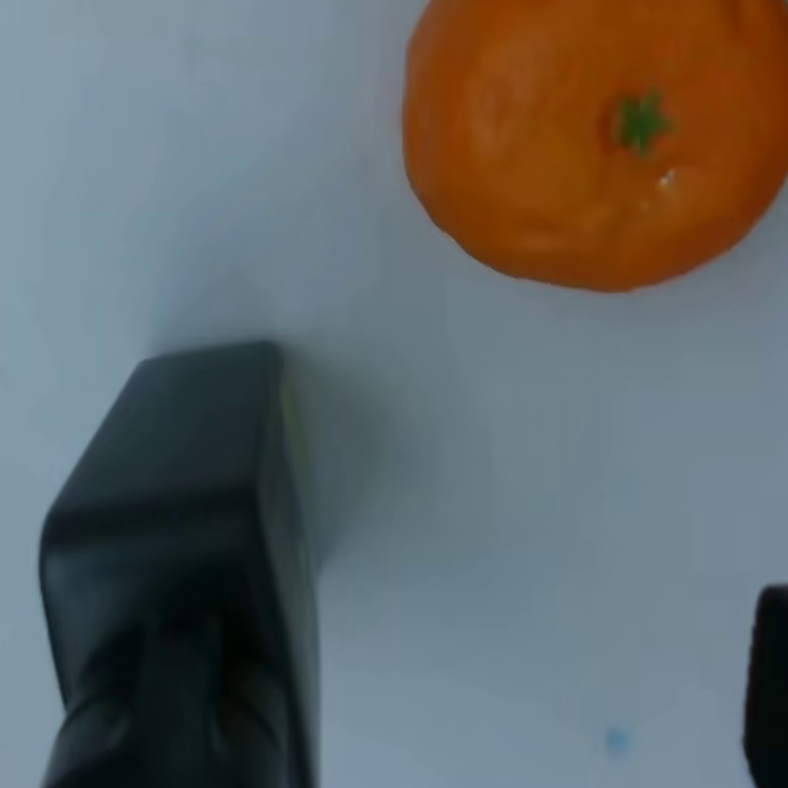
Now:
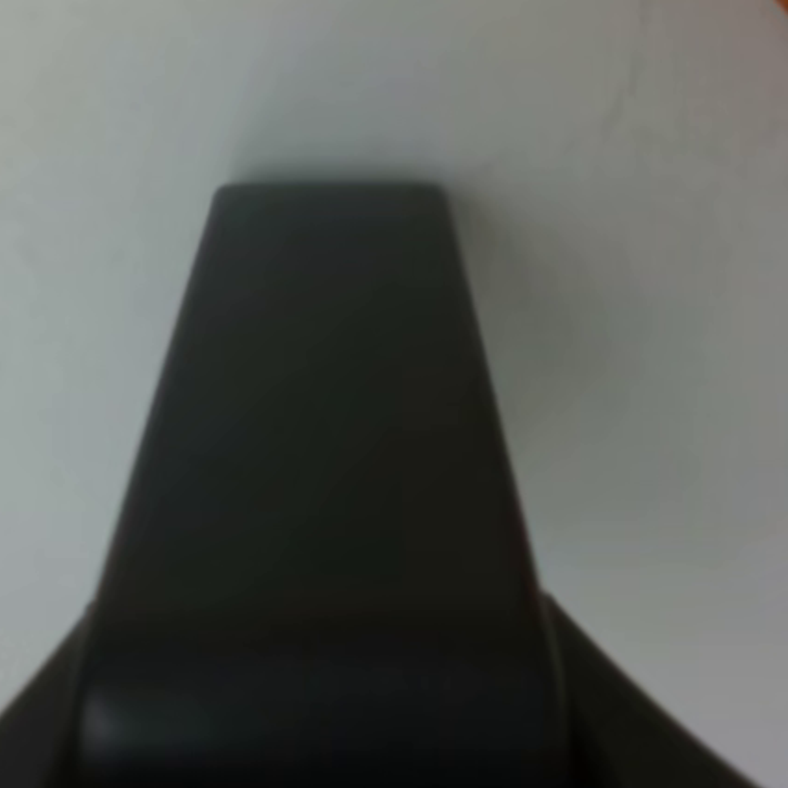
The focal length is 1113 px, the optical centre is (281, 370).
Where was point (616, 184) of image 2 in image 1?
[388, 335]
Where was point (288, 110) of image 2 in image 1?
[184, 309]
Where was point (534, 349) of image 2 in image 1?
[360, 447]
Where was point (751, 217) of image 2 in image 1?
[474, 348]
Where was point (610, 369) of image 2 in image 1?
[411, 456]
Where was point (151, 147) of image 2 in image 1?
[103, 339]
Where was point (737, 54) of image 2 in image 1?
[441, 253]
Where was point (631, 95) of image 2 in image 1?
[385, 282]
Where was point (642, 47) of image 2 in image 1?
[385, 254]
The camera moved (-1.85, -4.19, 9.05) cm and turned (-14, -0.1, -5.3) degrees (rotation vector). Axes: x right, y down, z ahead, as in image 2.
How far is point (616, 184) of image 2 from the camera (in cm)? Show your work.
Match in image 1: (388, 335)
Lens distortion: small
With the camera's turn undone = (388, 335) rotated by (14, 0.1, 5.3) degrees = (410, 66)
Disparity in x = 410 - 616 = -206 px
Pixels from centre = 410 - 281 = 129 px
Depth = (focal length × move right - pixels from centre × move ahead) / disparity = (1113 × (-1.85) - 129 × 9.05) / (-206) = (-2059.05 - 1167.45) / (-206) = -3226.5 / (-206) = 15.7 cm
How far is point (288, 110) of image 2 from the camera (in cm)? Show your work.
Match in image 1: (184, 309)
Lens distortion: small
With the camera's turn undone = (184, 309) rotated by (14, 0.1, 5.3) degrees = (201, 18)
Disparity in y = 18 - 110 = -92 px
Pixels from centre = 18 - 370 = -352 px
Depth = (focal length × move down - pixels from centre × move ahead) / disparity = (1113 × (-4.19) - (-352) × 9.05) / (-92) = (-4663.47 - (-3185.6)) / (-92) = -1477.87 / (-92) = 16.1 cm
